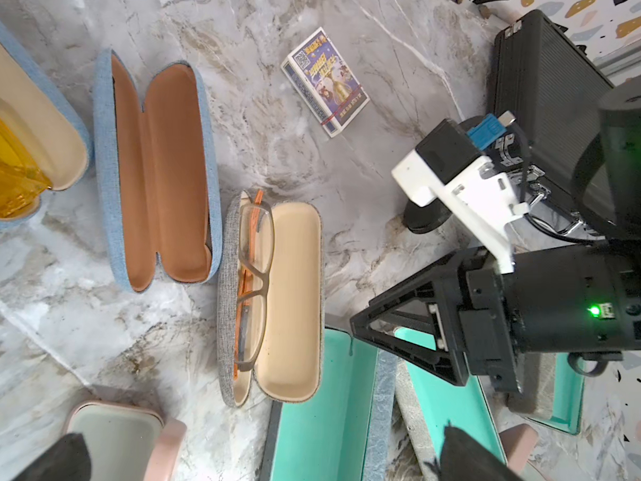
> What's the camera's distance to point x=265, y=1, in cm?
Close to 35.8 cm.
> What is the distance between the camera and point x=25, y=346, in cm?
It's 21.1 cm away.
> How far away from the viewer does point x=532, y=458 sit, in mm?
523 mm from the camera.
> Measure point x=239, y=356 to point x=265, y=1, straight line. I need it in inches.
Around 12.7 in, point to point.
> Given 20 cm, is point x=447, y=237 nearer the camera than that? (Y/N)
N
